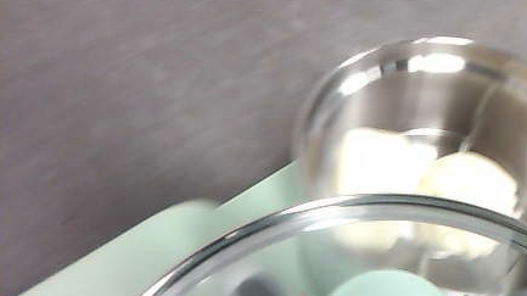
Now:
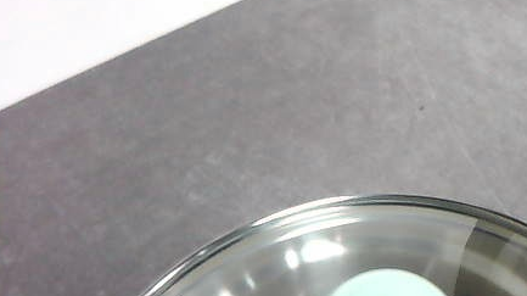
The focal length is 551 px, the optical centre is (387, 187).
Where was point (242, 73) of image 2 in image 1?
out of view
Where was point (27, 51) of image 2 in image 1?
out of view
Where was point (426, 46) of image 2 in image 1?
out of view
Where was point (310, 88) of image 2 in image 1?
out of view
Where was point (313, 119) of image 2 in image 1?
out of view
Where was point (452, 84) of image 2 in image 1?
out of view
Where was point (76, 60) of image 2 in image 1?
out of view
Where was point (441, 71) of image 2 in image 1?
out of view
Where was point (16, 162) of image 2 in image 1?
out of view
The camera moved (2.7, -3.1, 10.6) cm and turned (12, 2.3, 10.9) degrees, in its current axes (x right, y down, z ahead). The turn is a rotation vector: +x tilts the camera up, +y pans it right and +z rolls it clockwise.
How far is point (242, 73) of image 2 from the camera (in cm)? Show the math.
Match in image 1: out of view, so can't triangulate
Depth by eye ≈ 55.1 cm
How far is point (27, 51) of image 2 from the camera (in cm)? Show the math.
Match in image 1: out of view, so can't triangulate
Depth by eye ≈ 49.0 cm
